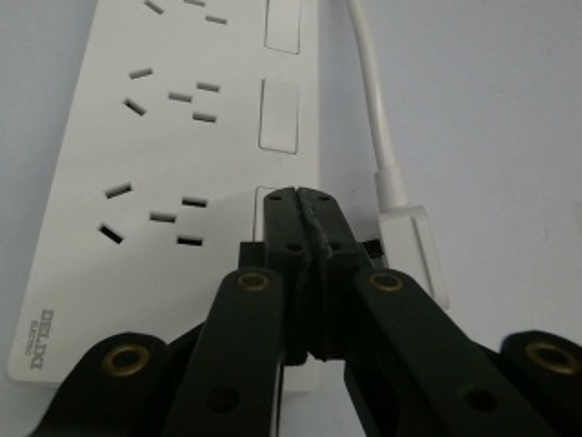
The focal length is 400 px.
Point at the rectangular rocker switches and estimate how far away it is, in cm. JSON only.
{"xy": [277, 113], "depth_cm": 14.4}
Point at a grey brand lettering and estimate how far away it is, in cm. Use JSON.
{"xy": [39, 337], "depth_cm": 10.5}
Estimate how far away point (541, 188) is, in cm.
19.9
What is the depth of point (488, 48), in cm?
22.1
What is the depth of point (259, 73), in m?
0.148
